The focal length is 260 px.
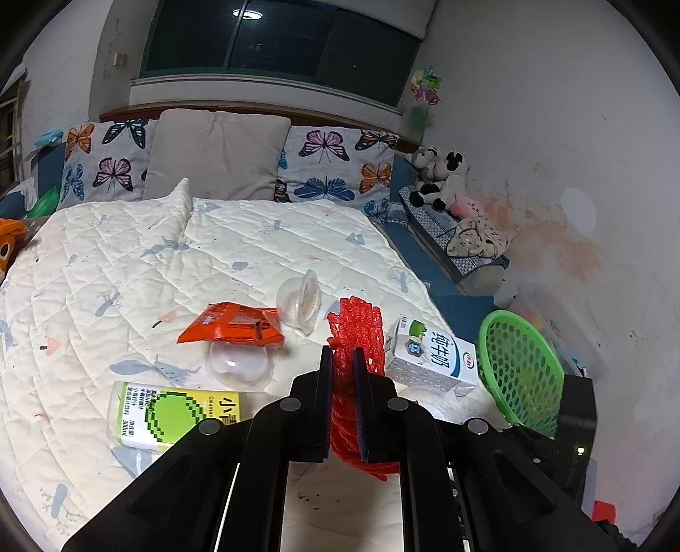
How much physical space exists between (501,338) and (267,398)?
1.532 ft

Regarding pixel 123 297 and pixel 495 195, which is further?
pixel 495 195

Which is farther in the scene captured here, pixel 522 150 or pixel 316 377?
pixel 522 150

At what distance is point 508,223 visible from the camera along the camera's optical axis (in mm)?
999

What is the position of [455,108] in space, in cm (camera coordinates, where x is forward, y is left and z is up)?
(118.8, -70.6, 109.2)

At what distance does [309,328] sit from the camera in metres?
0.299

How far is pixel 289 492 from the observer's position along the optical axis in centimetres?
16.1

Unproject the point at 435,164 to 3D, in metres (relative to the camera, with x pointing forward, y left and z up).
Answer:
(1.207, -0.512, 0.659)

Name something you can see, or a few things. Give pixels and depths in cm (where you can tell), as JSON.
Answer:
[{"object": "orange snack wrapper", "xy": [232, 329], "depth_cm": 20.0}, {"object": "white quilt", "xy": [128, 255], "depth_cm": 29.0}, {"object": "green-labelled bottle", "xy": [170, 414], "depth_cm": 14.3}, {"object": "clear lid", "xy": [238, 367]}, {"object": "red foam fruit net", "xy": [355, 327]}]

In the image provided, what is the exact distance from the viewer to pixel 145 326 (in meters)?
0.229

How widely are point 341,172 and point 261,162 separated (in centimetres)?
34.9

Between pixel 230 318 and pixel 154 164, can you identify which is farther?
pixel 154 164

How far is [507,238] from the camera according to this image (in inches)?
39.31

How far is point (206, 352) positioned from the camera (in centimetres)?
23.6

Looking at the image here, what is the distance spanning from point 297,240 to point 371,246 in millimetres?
139

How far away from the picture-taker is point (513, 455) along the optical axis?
0.050m

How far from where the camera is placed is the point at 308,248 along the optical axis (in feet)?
1.378

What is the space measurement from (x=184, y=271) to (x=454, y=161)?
128.0 centimetres
